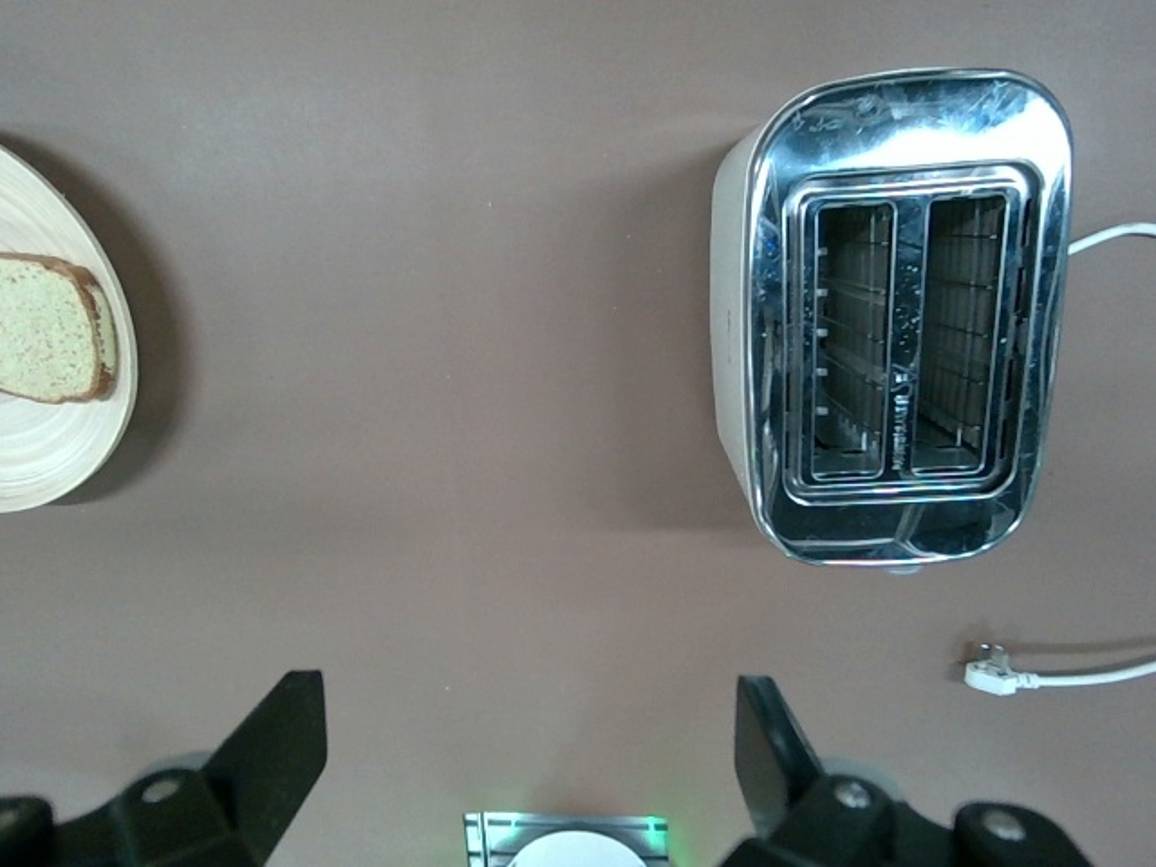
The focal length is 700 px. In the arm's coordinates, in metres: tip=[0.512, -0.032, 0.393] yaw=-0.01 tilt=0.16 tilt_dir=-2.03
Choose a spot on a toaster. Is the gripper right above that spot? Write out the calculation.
Toaster: pixel (904, 316)
Going straight down, the gripper lands at: (599, 380)
Gap right in the picture ≈ 0.158 m
Gap up in the picture ≈ 0.066 m
Picture right, in the arm's axes = (cos(yaw), sin(yaw)) = (cos(-0.01), sin(-0.01)) = (1.000, -0.010)
Picture up, in the arm's axes = (-sin(yaw), cos(yaw)) = (0.010, 1.000)
Move = gap right × picture right + gap up × picture up = 0.158 × (1.000, -0.010) + 0.066 × (0.010, 1.000) = (0.159, 0.064) m
New position = tip + move = (0.512, -0.032) + (0.159, 0.064) = (0.671, 0.032) m
Distance to move = √(0.159² + 0.064²) = 0.171 m
Lined up (within 0.02 m)? 0.171 ≥ 0.02, so no
